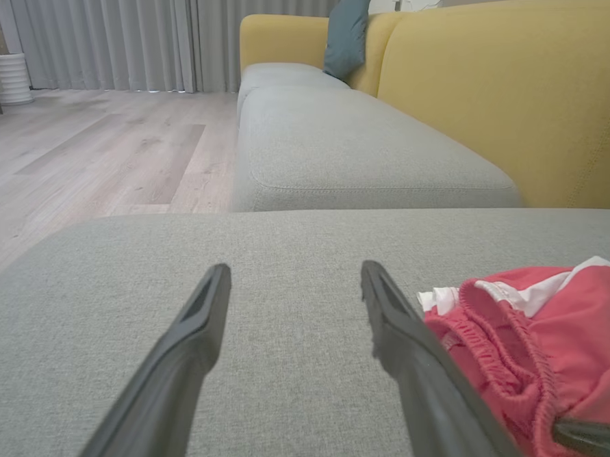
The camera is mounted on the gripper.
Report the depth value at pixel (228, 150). 183.4cm
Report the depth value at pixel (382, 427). 18.2cm
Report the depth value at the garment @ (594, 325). 18.6cm
